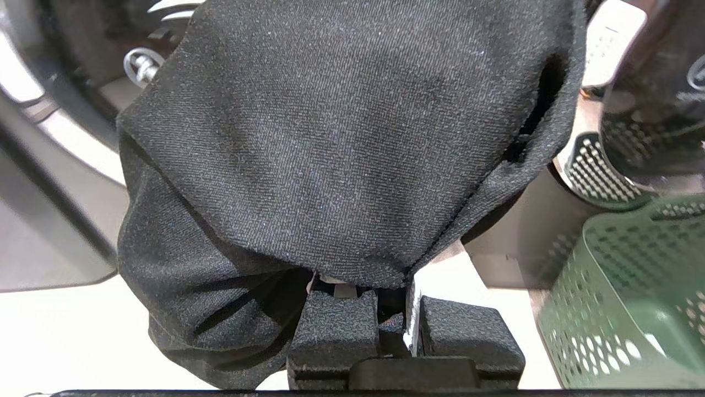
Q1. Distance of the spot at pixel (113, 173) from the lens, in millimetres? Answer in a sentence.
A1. The camera is separated from the spot at pixel (113, 173) by 532 millimetres.

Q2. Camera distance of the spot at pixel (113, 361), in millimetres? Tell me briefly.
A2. The depth of the spot at pixel (113, 361) is 726 millimetres.

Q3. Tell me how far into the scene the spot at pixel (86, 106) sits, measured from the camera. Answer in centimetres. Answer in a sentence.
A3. The camera sees the spot at pixel (86, 106) at a depth of 46.3 centimetres.

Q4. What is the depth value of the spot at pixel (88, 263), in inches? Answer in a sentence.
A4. Looking through the camera, the spot at pixel (88, 263) is about 30.5 inches away.

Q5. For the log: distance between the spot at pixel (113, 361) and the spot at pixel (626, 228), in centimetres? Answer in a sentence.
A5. The straight-line distance between the spot at pixel (113, 361) and the spot at pixel (626, 228) is 101.8 centimetres.

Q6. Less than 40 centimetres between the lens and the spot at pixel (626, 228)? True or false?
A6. False.

